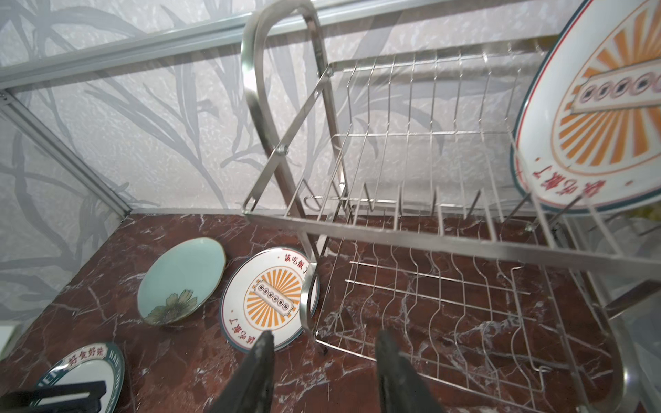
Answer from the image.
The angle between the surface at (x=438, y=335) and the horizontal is 0 degrees.
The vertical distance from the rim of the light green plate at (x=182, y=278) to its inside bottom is 0.014 metres.
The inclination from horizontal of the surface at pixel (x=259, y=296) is 2 degrees.
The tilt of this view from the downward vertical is 45 degrees.
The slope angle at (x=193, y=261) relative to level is 10 degrees.
